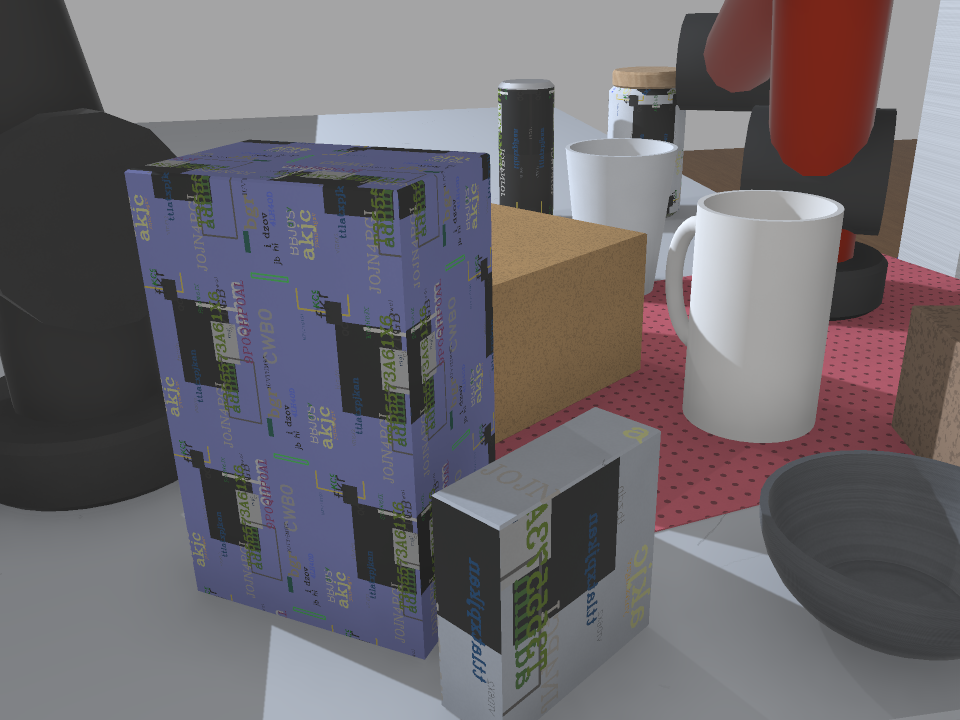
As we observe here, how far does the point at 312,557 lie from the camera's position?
0.317 m

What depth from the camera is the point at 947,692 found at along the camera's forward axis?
29.4 cm

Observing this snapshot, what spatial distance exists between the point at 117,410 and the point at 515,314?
0.196m

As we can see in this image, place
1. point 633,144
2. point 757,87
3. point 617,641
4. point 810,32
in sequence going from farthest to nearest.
point 757,87 → point 633,144 → point 810,32 → point 617,641

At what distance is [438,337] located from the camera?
11.26 inches

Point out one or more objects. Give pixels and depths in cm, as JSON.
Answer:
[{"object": "box", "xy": [544, 565], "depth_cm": 26.5}, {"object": "cup", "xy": [623, 187], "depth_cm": 62.2}]

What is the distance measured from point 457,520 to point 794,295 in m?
0.240

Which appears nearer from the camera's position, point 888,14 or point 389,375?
point 389,375

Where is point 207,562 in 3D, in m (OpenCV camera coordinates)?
(-0.105, 0.078, 0.343)

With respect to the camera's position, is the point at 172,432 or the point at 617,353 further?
the point at 617,353

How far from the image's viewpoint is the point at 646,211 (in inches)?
24.97

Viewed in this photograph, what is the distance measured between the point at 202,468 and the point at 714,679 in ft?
0.637

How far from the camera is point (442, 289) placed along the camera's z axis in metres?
0.284

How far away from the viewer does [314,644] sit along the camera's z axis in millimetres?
323

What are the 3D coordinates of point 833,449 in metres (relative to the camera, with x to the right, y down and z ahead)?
(0.176, 0.045, 0.445)

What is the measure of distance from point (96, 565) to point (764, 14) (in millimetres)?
501

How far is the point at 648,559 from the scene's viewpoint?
12.35 inches

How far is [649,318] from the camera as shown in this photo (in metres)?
0.624
